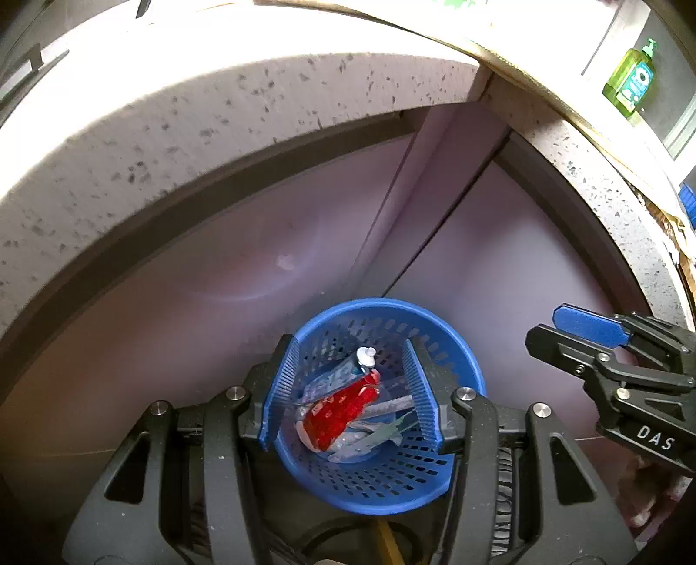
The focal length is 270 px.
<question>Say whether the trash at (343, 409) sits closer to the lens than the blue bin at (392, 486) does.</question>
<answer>No</answer>
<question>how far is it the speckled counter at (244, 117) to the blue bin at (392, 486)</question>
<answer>37.5 centimeters</answer>
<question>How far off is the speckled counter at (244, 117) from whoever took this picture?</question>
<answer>5.5 centimeters</answer>
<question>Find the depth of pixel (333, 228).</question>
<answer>20.3 centimeters</answer>
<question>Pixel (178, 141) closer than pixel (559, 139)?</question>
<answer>Yes</answer>
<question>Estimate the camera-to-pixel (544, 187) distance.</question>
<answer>15.5 centimeters</answer>
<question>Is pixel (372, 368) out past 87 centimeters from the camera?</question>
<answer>No</answer>
